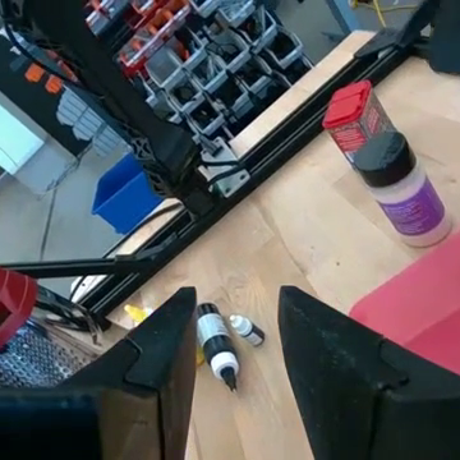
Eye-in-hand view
**Reply with right or left: which side of the tiny bottle at pixel (x=212, y=331) is the small bottle at pixel (x=386, y=161) on in the image?**
Right

**To be placed on the tiny bottle at pixel (x=212, y=331), does the small bottle at pixel (x=386, y=161) have to go down or up in the frame?**
Down

